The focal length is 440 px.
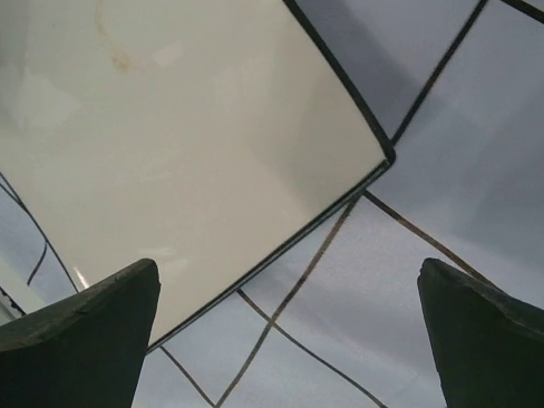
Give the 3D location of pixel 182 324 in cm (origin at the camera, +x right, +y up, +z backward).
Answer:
(-4.9, -6.6, -23.7)

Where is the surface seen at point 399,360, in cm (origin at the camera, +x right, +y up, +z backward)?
(5.6, -6.9, -18.7)

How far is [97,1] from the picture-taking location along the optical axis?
0.224m

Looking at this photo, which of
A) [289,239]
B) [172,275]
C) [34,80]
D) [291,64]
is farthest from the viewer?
[34,80]

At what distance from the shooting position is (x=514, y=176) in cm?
14.8

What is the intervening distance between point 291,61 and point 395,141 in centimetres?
5.3

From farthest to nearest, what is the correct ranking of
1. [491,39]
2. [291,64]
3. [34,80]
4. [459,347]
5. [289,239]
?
[34,80] > [289,239] > [291,64] > [491,39] > [459,347]

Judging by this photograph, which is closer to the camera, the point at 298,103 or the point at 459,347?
the point at 459,347

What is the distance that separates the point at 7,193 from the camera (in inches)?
12.67

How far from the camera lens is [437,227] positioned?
16.6cm

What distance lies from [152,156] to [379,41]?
127 mm

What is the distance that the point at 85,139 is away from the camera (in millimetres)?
254

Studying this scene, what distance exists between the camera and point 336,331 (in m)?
0.202

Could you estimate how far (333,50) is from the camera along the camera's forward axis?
0.561 ft

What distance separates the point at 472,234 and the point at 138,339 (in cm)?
12.2

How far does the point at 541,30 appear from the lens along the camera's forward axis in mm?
134

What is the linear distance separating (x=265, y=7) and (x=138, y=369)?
142 mm

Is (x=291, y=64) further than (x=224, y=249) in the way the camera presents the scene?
No

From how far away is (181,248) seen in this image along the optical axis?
0.232m

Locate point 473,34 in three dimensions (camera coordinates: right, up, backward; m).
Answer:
(0.068, 0.057, -0.145)

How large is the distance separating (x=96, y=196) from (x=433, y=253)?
0.627 ft

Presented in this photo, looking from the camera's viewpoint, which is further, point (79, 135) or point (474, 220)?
point (79, 135)

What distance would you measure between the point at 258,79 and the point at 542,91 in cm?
10.7
